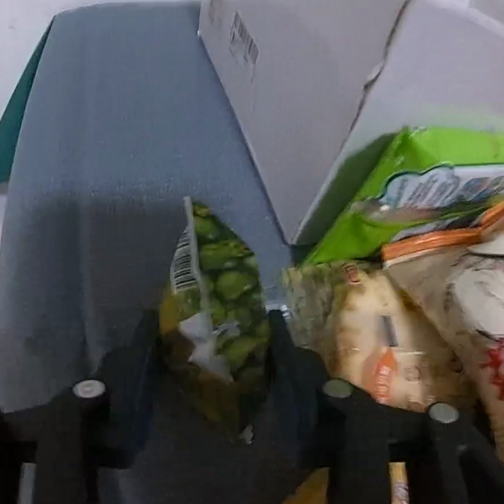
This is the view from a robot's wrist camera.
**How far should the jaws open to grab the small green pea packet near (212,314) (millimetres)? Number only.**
32

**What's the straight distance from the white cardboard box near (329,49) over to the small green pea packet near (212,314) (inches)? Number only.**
3.3

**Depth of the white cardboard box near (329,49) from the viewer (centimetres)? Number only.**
9.5

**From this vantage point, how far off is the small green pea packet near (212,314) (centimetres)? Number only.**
9.4

